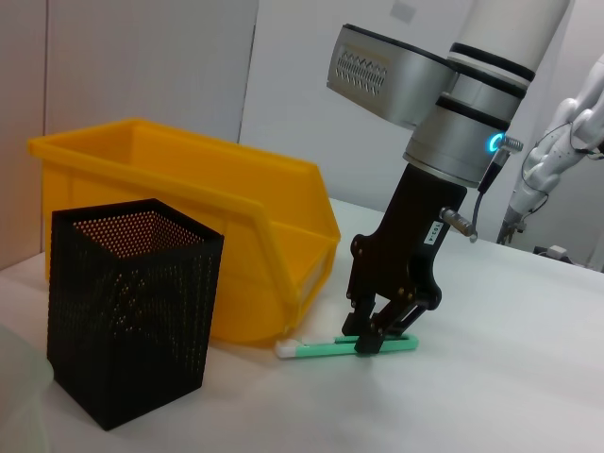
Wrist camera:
The trash can at pixel (x=188, y=188) appears at a camera distance of 388 mm.
Comparing the spot at pixel (x=538, y=331) and the pen holder at pixel (x=132, y=303), the more distant object is the spot at pixel (x=538, y=331).
From the camera's viewpoint, the farther of the knife at pixel (x=312, y=348) and the spot at pixel (x=562, y=73) is the spot at pixel (x=562, y=73).
The camera depth at the spot at pixel (x=191, y=435) is 340 mm.
Seen from the camera, the spot at pixel (x=277, y=102) lies at a depth of 841 mm.
